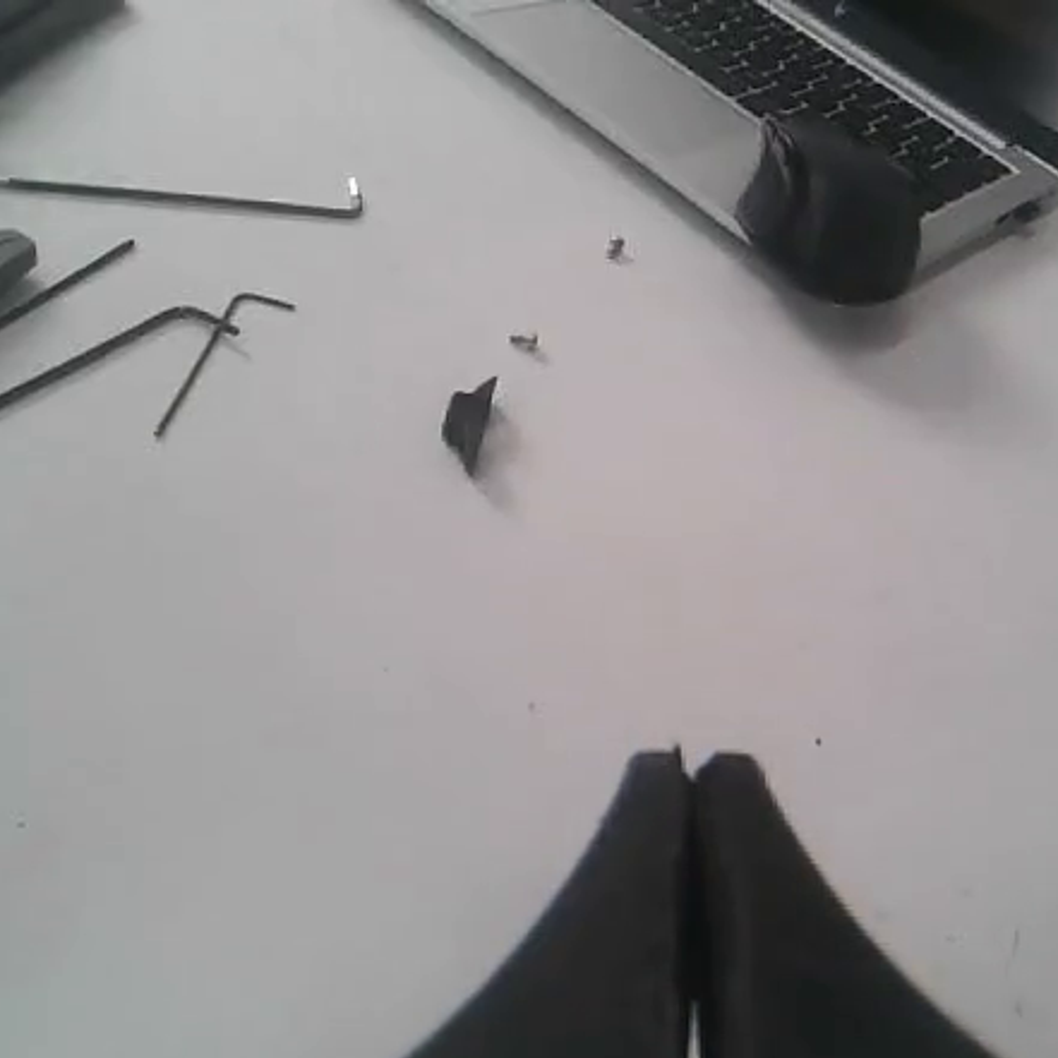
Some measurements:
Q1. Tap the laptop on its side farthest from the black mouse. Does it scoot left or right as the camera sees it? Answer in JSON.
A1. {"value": "left"}

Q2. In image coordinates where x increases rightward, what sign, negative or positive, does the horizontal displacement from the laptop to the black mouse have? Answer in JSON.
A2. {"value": "negative"}

